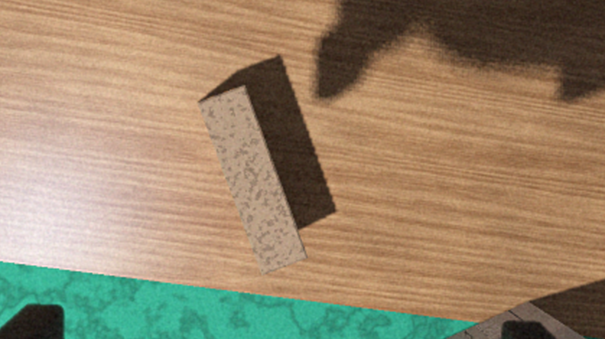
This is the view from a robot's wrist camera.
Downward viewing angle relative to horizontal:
81°
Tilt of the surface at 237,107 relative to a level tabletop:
0°
